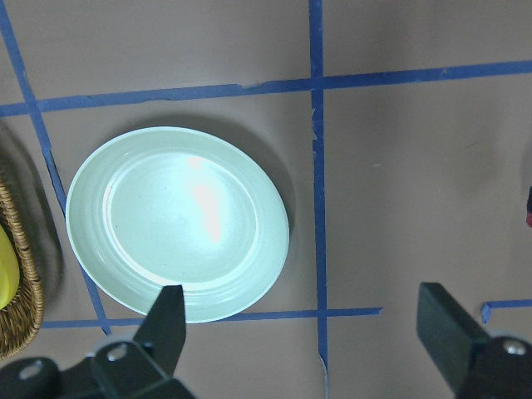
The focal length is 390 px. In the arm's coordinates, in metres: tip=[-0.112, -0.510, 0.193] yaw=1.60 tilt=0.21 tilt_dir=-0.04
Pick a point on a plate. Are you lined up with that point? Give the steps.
Plate: at (170, 207)
Where the gripper would land: (292, 153)
Error right in the picture ≈ -0.110 m
Error up in the picture ≈ -0.048 m
Picture right, in the arm's axes = (cos(yaw), sin(yaw)) = (cos(1.60), sin(1.60)) = (-0.029, 1.000)
Picture up, in the arm's axes = (-sin(yaw), cos(yaw)) = (-1.000, -0.029)
Move = error right * picture right + error up * picture up = -0.110 * (-0.029, 1.000) + (-0.048) * (-1.000, -0.029) = (0.051, -0.109) m
Target = tip + move = (-0.112, -0.510) + (0.051, -0.109) = (-0.061, -0.619) m
Distance to move = sqrt(0.051^2 + (-0.109)^2) = 0.120 m
Lined up (within 0.02 m)? 0.120 >= 0.02, so no
